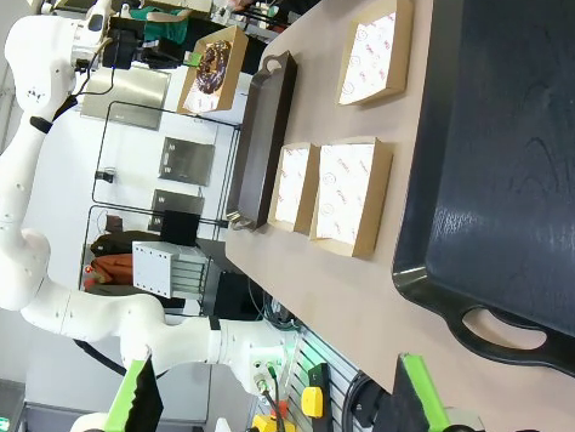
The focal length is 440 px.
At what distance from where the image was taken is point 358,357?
50.4cm

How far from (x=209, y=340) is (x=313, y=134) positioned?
547 millimetres

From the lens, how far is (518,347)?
29.0 cm

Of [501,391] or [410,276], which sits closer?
[501,391]

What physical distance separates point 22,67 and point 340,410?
0.839m

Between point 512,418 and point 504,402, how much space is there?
0.015 m

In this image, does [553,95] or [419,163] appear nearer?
[553,95]

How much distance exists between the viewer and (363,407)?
702 mm

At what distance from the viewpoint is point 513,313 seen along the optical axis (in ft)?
0.998

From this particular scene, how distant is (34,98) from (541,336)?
30.08 inches

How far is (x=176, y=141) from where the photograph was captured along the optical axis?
14.166ft

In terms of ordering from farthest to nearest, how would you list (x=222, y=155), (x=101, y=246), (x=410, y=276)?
1. (x=222, y=155)
2. (x=101, y=246)
3. (x=410, y=276)

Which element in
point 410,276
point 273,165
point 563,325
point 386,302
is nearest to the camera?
point 563,325

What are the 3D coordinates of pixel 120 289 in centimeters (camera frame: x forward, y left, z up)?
(382.9, 154.2, -66.9)

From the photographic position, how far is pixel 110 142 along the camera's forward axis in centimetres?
409.1

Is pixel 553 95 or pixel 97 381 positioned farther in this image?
pixel 97 381

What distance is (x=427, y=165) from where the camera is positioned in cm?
42.0

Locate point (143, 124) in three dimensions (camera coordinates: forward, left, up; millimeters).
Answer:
(4183, 1426, 931)

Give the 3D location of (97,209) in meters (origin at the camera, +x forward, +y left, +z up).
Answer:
(4.069, 1.869, 0.084)

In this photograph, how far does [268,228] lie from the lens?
2.911ft

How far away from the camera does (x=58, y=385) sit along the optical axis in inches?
157.27

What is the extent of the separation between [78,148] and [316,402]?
12.867 feet

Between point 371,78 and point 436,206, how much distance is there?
220 mm
